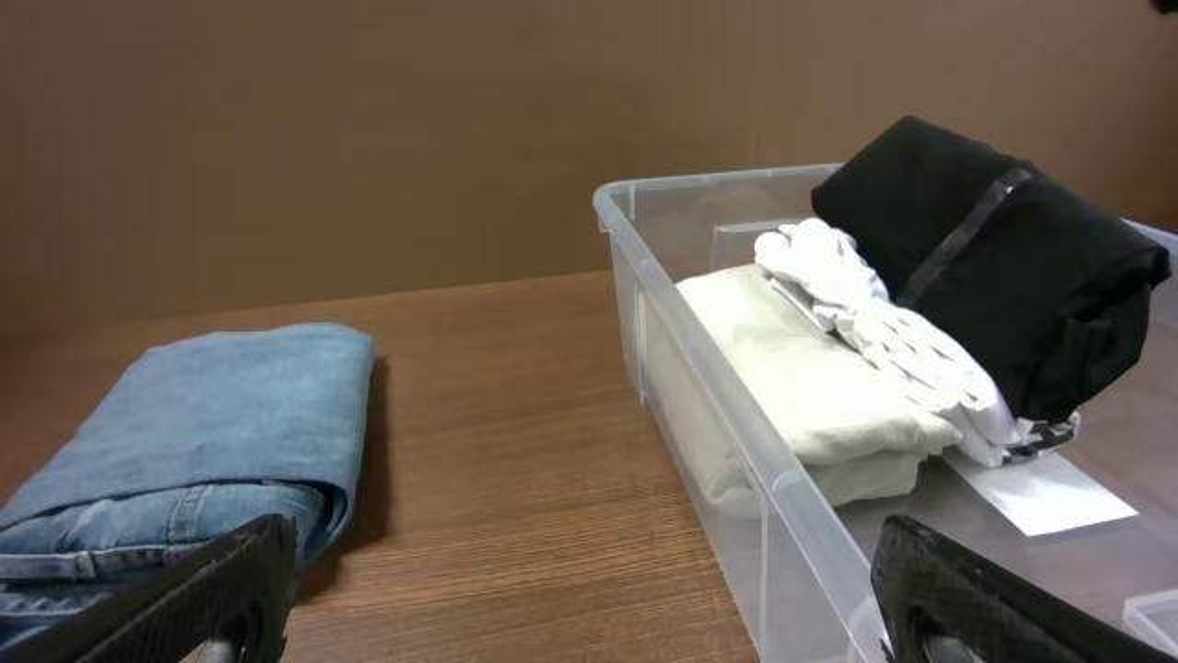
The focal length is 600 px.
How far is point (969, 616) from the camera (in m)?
0.07
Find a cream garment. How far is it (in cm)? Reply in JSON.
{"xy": [860, 435], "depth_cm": 28.9}
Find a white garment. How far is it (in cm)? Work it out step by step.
Position in the image: (823, 277)
Edges: (781, 231), (1008, 455)
Size in pixels = sqrt((1008 - 781)**2 + (455 - 231)**2) = 319 px
Actual size ~ 19.0 cm
Depth = focal length * actual size / size in pixels = 600 * 19.0 / 319 = 35.7 cm
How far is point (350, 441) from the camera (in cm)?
34.6
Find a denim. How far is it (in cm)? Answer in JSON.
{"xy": [218, 441], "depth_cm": 33.1}
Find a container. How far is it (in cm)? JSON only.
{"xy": [685, 223], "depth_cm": 44.4}
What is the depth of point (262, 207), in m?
0.55
